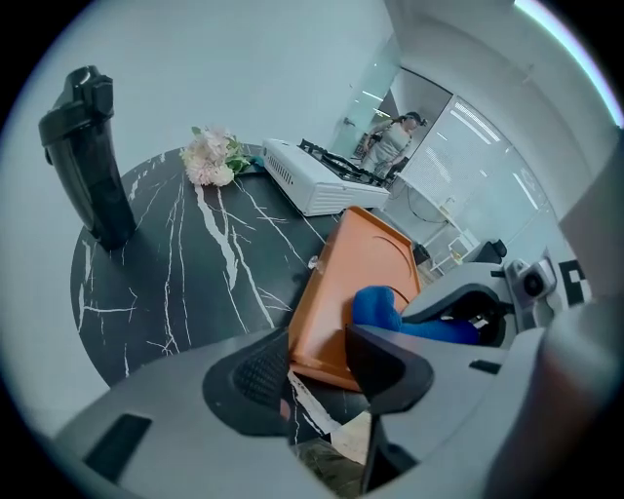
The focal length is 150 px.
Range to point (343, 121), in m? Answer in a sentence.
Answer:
The distance from the camera to point (343, 121) is 1.457 m.
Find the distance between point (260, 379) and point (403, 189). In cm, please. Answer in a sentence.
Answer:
Between point (260, 379) and point (403, 189), the distance is 253.5 cm.
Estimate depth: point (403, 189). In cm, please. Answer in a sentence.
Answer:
Point (403, 189) lies at roughly 193.0 cm from the camera.
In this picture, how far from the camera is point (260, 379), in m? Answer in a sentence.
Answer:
From where the picture was taken, point (260, 379) is about 0.058 m away.
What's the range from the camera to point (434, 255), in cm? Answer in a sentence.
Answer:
The depth of point (434, 255) is 202.6 cm.
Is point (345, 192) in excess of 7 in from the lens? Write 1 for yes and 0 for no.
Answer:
1
